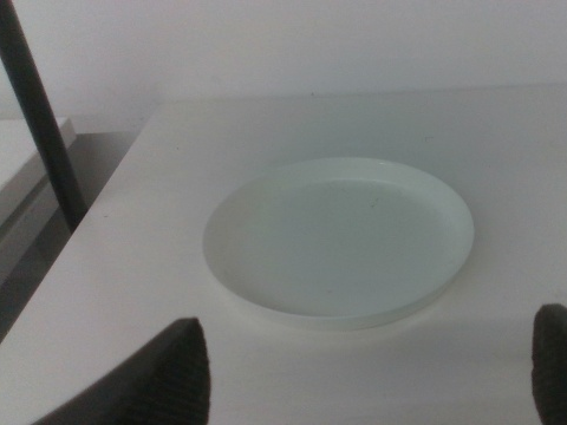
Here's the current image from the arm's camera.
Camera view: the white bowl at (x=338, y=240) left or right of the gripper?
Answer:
Left.
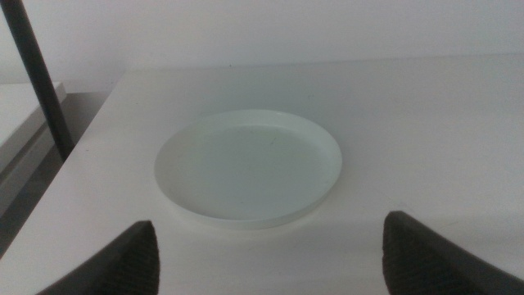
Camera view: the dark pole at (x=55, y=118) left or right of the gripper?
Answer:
Left.
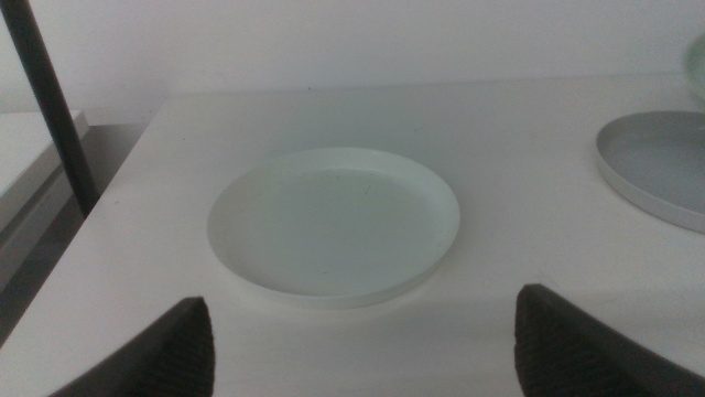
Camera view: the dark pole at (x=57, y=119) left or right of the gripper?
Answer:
Left.
